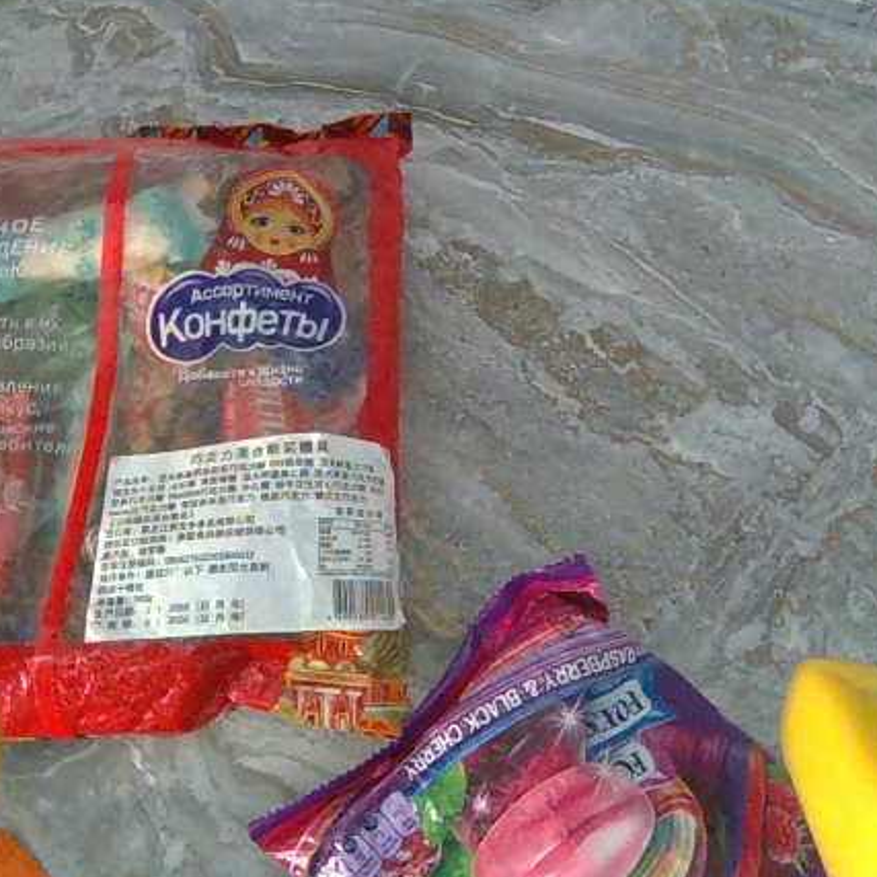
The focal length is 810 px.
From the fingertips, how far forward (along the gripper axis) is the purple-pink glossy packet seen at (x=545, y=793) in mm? 79mm
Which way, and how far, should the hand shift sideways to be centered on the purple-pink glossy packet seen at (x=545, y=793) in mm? right 43mm
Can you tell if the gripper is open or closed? Not for certain, as only a yellow piece at the right edge and a bit of orange at the lower left are in view.
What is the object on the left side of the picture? It is a red and clear bag of assorted candies with a nesting doll printed on it.
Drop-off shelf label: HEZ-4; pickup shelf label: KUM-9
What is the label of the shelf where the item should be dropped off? The drop-off shelf label is HEZ-4.
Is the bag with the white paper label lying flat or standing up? It is lying flat on the surface.
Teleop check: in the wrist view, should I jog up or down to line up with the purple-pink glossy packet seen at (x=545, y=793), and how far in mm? down 115mm
